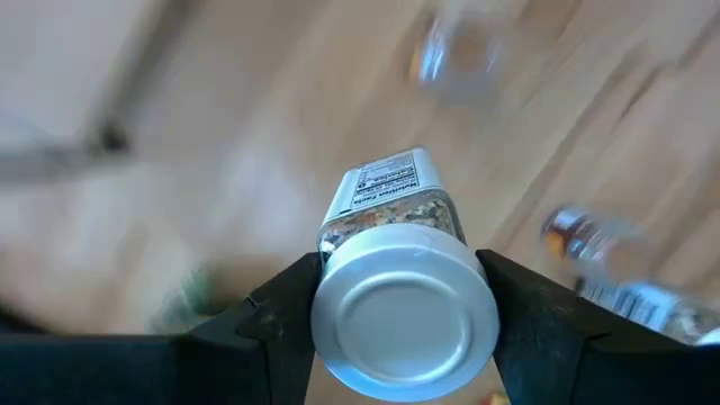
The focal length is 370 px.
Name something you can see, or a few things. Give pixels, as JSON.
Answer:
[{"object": "clear spice jar", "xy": [396, 214]}]

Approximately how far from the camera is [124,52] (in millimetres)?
199

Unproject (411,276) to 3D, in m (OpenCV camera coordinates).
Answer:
(0.011, 0.016, 0.081)

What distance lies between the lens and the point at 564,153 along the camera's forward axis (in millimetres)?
254

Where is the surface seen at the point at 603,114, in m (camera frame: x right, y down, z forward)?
(0.167, -0.063, 0.250)

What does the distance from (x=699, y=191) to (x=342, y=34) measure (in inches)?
10.99

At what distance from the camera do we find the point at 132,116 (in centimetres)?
24.0

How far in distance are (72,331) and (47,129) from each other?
0.159 m

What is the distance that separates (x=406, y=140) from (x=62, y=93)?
0.201 m

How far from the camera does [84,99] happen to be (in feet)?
0.643

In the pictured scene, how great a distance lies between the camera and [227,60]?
0.773 feet

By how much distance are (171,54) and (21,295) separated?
0.206 metres

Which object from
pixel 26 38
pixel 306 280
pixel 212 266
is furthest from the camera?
pixel 212 266

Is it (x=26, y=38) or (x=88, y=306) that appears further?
(x=88, y=306)

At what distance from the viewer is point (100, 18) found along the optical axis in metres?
0.189

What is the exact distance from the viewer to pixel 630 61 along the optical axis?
244mm

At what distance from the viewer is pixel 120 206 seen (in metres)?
0.252

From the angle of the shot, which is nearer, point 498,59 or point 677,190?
point 498,59
